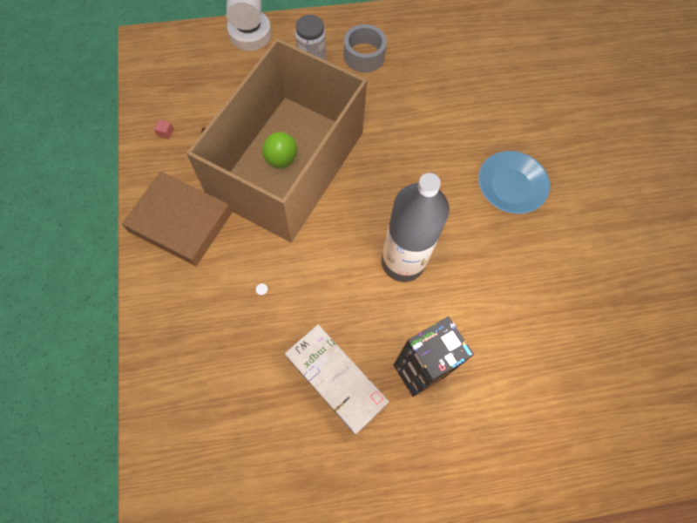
1. how far between the block located at (164,129) and the box located at (336,379)
(Unit: inches) Digits only.
25.0
2. what is distance of pixel (114,250) to the camera
(Unit: inches) Digits only.
72.8
3. What distance separates pixel (264,216) from pixel (538,165)? (Unit: inches) Digits only.
22.9
